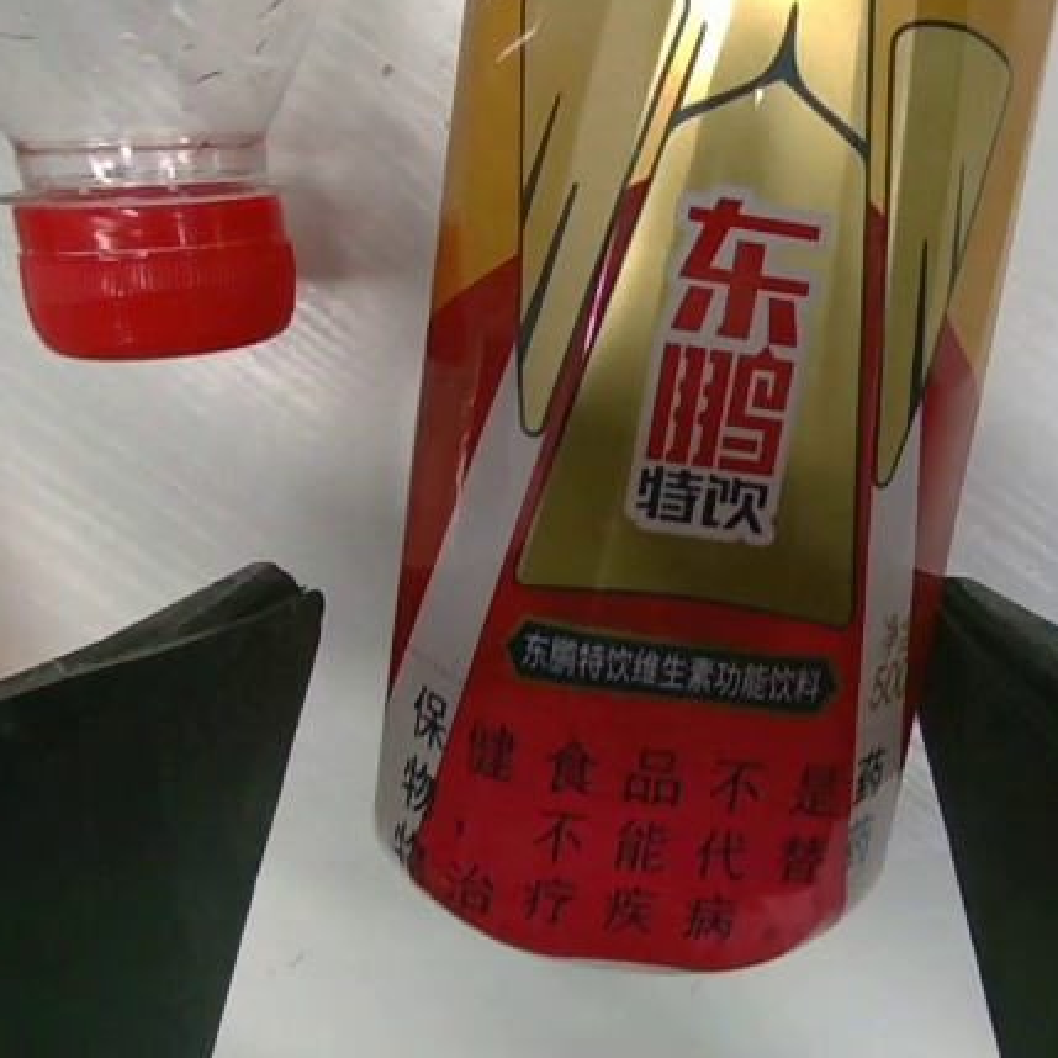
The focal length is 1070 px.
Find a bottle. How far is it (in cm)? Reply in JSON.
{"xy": [750, 57], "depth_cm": 9.9}
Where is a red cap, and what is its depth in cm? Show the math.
Pixel: (156, 274)
Endpoints: (22, 281), (293, 273)
Apparent size = √((293 - 22)² + (281 - 273)²) = 271 px
True size ≈ 3.2 cm
Depth = focal length × true size / apparent size = 1070 × 3.2 / 271 = 12.6 cm
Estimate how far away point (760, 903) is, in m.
0.122
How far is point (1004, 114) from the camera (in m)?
0.110
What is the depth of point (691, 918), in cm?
12.2
